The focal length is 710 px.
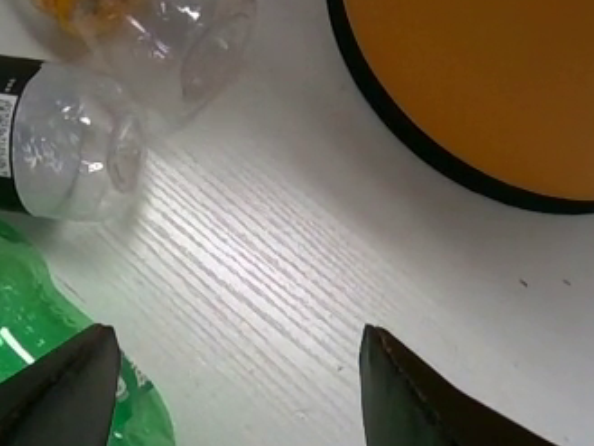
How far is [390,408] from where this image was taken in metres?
0.12

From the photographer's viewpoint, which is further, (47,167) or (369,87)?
(369,87)

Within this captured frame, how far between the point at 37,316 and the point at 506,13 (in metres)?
0.20

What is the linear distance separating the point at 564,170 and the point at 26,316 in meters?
0.23

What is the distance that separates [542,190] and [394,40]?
98mm

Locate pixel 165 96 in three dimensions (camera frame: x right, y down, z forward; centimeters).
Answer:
(-5.7, -5.4, 30.7)

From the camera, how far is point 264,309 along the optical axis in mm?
316

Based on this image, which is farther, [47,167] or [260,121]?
[260,121]

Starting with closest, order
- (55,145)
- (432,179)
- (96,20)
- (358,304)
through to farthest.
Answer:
1. (55,145)
2. (96,20)
3. (358,304)
4. (432,179)

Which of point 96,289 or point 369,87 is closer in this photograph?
point 96,289

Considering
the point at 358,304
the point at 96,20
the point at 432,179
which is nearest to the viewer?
the point at 96,20

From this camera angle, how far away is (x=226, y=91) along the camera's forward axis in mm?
338

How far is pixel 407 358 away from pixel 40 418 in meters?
0.06

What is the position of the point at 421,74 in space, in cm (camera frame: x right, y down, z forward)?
(5.2, -6.2, 30.5)

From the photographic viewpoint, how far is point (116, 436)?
0.24 meters

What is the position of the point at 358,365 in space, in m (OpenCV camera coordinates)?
(0.027, 0.064, 0.317)

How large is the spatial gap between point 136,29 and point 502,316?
0.21m

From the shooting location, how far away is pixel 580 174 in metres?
0.31

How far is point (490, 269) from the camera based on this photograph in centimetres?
33.9

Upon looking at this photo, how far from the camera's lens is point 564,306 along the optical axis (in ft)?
1.12

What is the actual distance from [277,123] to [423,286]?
4.04 inches

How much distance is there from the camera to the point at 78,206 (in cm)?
26.9

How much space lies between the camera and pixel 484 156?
32.1 cm
